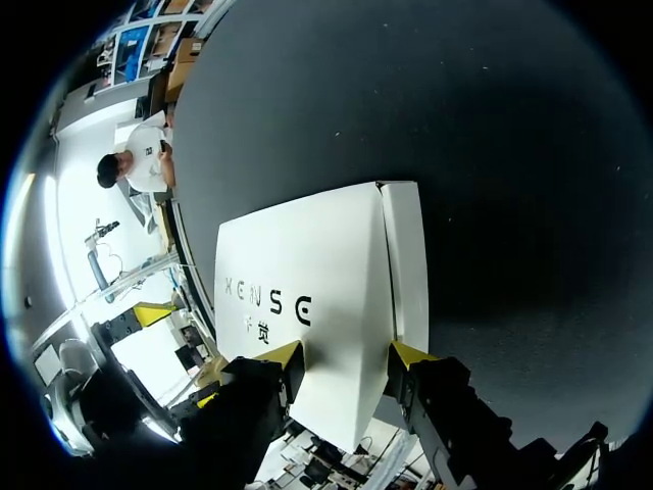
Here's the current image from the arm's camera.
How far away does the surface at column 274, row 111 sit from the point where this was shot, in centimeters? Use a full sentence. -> The distance between the lens and the surface at column 274, row 111 is 15.4 centimeters.
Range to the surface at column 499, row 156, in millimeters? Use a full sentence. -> From the viewpoint of this photo, the surface at column 499, row 156 is 76 millimeters away.
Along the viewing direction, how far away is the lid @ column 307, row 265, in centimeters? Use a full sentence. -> The lid @ column 307, row 265 appears at a camera distance of 11.3 centimeters.
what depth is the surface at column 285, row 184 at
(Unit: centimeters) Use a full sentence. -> The surface at column 285, row 184 is at a depth of 17.8 centimeters.
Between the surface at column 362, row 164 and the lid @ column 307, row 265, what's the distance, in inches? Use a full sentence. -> Taking depth into account, the surface at column 362, row 164 and the lid @ column 307, row 265 are 2.8 inches apart.
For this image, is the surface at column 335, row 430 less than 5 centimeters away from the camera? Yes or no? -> No
